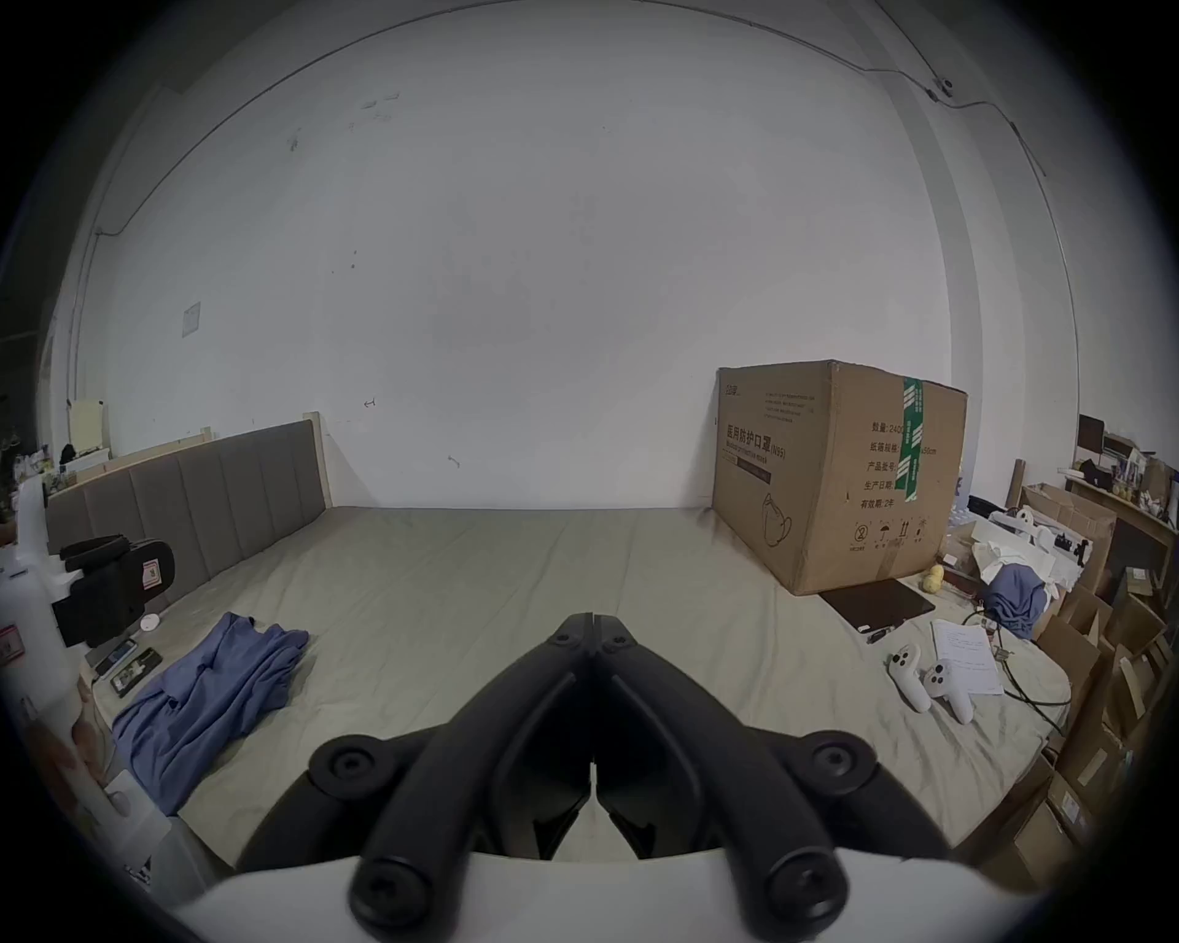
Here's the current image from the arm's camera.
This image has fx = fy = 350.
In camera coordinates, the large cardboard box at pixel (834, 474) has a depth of 22.8 inches.
